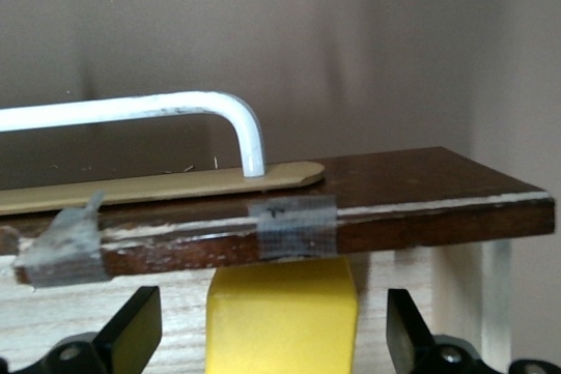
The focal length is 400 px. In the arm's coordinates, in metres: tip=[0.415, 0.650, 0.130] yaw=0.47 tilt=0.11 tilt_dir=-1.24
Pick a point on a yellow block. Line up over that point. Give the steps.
Yellow block: at (282, 318)
Where the gripper would land: (277, 299)
Error right in the image ≈ 0.004 m
Error up in the image ≈ 0.010 m (as if seen from straight overhead; perspective puts the point's pixel below the landing spot)
Image right, in the arm's axes = (cos(yaw), sin(yaw)) = (cos(0.47), sin(0.47)) = (0.892, 0.453)
Image up, in the arm's axes = (-sin(yaw), cos(yaw)) = (-0.453, 0.892)
Move = error right × image right + error up × image up = 0.004 × (0.892, 0.453) + 0.010 × (-0.453, 0.892) = (-0.001, 0.011) m
Goal = tip + move = (0.415, 0.650) + (-0.001, 0.011) = (0.414, 0.661) m
Distance to move = √((-0.001)² + 0.011²) = 0.011 m
Lined up before the move (within 0.02 m)? 0.011 < 0.02, so yes
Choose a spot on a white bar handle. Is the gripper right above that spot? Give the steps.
White bar handle: at (229, 106)
Where the gripper would land: (277, 299)
Error right in the image ≈ -0.013 m
Error up in the image ≈ 0.081 m
Image right, in the arm's axes = (cos(yaw), sin(yaw)) = (cos(0.47), sin(0.47)) = (0.892, 0.453)
Image up, in the arm's axes = (-sin(yaw), cos(yaw)) = (-0.453, 0.892)
Move = error right × image right + error up × image up = -0.013 × (0.892, 0.453) + 0.081 × (-0.453, 0.892) = (-0.048, 0.066) m
Goal = tip + move = (0.415, 0.650) + (-0.048, 0.066) = (0.367, 0.716) m
Distance to move = √((-0.048)² + 0.066²) = 0.082 m
Lined up (within 0.02 m)? 0.082 ≥ 0.02, so no
